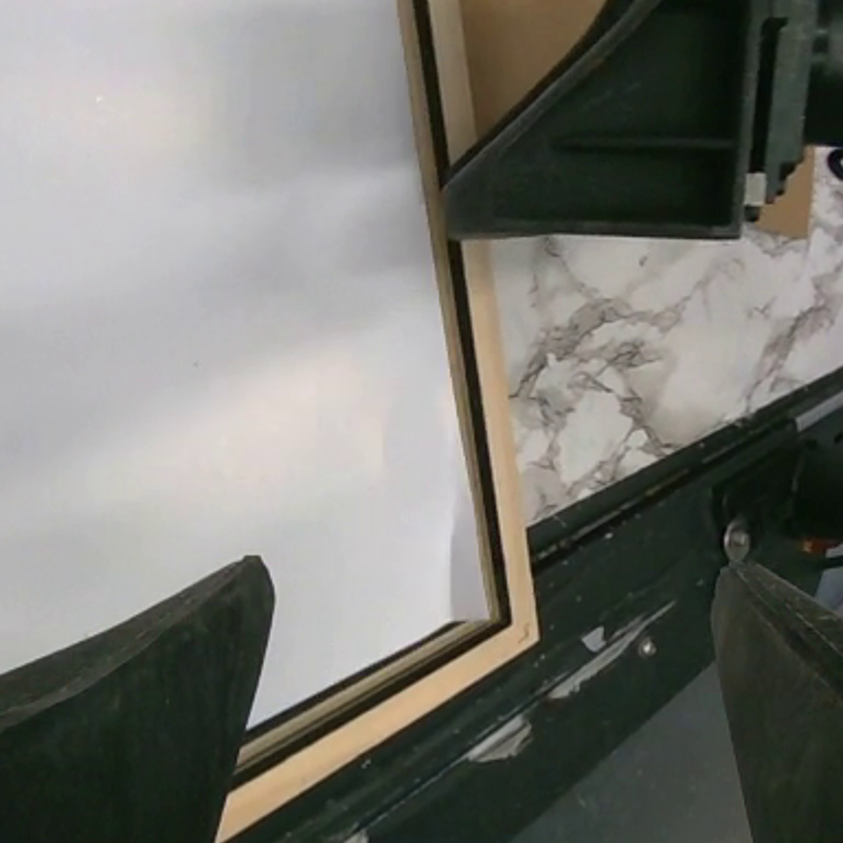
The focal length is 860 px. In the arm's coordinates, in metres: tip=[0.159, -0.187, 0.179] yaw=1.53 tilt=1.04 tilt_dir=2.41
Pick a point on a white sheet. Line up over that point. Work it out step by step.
White sheet: pixel (135, 328)
Spot straight below the gripper: (115, 484)
Error right in the picture ~ 0.009 m
Error up in the picture ~ 0.047 m
Picture right, in the arm's axes = (cos(yaw), sin(yaw)) = (cos(1.53), sin(1.53)) = (0.041, 0.999)
Picture up, in the arm's axes = (-sin(yaw), cos(yaw)) = (-0.999, 0.041)
Move = error right * picture right + error up * picture up = 0.009 * (0.041, 0.999) + 0.047 * (-0.999, 0.041) = (-0.047, 0.011) m
Goal = tip + move = (0.159, -0.187) + (-0.047, 0.011) = (0.112, -0.176) m
Distance to move = sqrt((-0.047)**2 + 0.011**2) = 0.048 m
Lined up before the move (within 0.02 m)? 0.048 >= 0.02, so no
